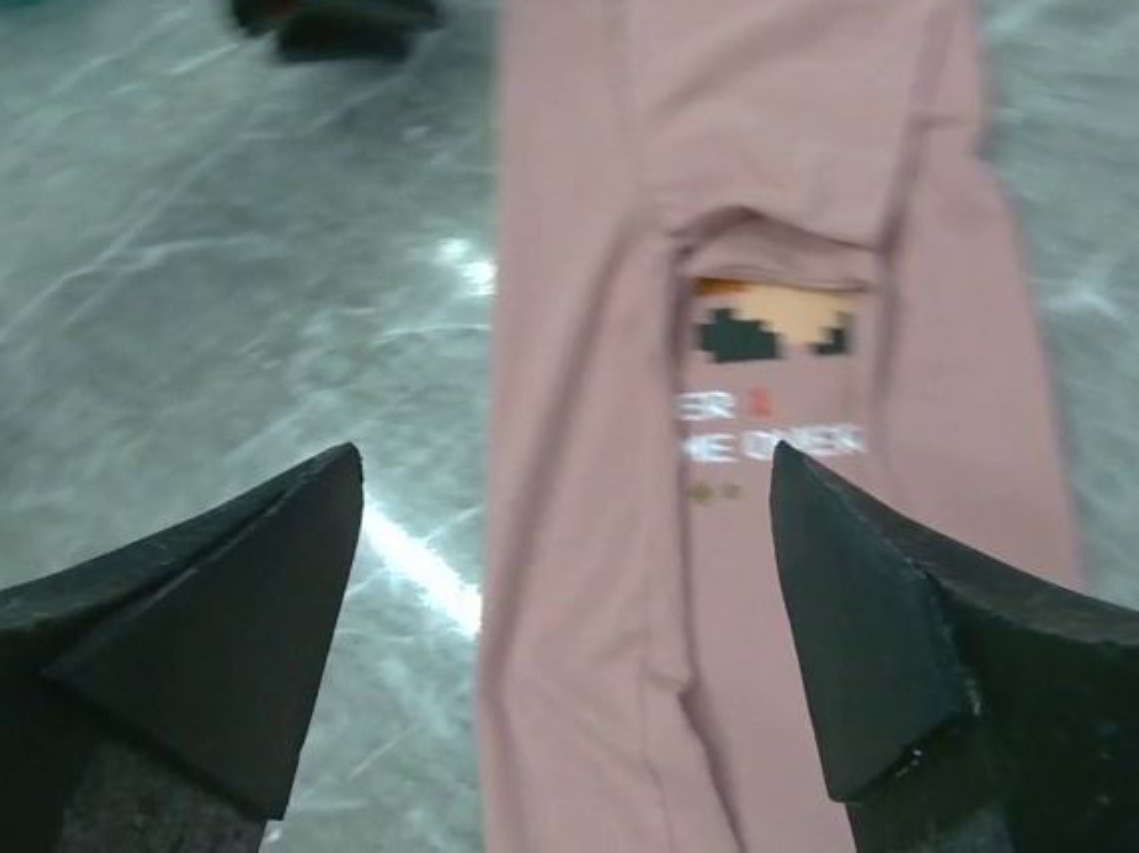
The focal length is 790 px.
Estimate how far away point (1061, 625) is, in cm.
6.8
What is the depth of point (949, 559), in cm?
9.1
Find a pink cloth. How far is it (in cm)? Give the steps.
Location: (745, 97)
Edges: (495, 372), (1045, 372)
Size in pixels = 1045 − 495 = 550 px
True size ≈ 26.2 cm
Distance = focal length × true size ÷ size in pixels = 790 × 26.2 ÷ 550 = 37.6 cm
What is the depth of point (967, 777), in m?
0.070
